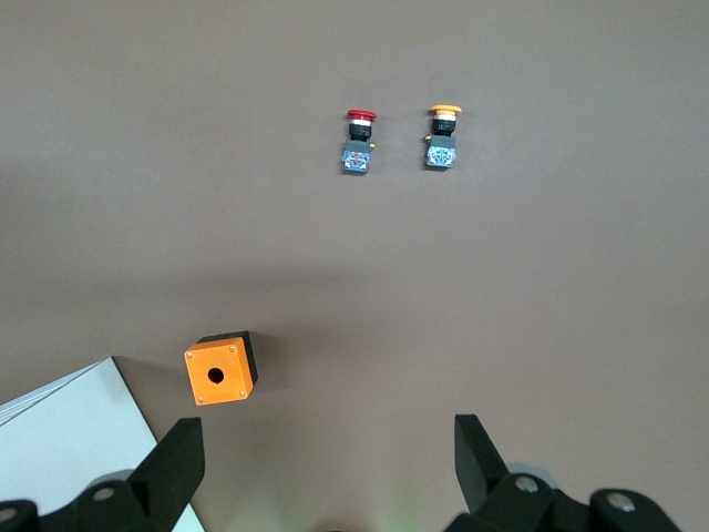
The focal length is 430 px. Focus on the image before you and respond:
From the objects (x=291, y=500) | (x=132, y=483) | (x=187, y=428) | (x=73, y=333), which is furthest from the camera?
(x=291, y=500)

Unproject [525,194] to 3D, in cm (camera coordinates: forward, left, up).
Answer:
(58.4, -23.0, 10.0)

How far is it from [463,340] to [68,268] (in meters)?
0.579

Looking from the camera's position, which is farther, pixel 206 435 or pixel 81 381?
pixel 206 435

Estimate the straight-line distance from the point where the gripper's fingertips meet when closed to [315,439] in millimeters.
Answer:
528

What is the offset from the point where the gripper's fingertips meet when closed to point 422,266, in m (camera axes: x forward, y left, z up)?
(0.439, -0.103, 0.061)

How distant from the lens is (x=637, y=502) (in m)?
0.093

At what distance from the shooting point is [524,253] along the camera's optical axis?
597 mm

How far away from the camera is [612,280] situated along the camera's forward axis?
601mm

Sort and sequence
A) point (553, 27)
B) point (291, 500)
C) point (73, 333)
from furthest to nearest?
point (291, 500), point (73, 333), point (553, 27)

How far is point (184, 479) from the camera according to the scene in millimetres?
134

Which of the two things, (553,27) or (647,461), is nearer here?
(553,27)

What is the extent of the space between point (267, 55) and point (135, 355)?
18.28 inches

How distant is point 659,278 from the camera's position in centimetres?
59.9

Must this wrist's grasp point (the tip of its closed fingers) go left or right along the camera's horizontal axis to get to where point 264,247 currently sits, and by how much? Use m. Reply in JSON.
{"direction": "left", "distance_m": 0.119}

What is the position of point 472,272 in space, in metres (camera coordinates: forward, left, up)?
(0.603, -0.162, -0.006)

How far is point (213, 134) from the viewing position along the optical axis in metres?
0.578

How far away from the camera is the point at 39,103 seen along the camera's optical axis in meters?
0.575

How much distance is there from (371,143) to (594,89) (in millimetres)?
302

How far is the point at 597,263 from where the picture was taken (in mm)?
597

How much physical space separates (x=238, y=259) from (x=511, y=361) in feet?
1.376

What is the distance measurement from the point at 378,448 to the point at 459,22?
1.993 ft

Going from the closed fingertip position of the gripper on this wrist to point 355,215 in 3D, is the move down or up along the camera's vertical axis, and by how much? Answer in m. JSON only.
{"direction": "up", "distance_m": 0.132}

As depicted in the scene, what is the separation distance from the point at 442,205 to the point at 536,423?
1.172 ft

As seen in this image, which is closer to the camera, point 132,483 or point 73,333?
point 132,483

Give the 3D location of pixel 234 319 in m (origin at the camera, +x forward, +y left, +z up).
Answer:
(0.620, 0.178, -0.075)

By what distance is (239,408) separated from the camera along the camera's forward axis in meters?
0.643
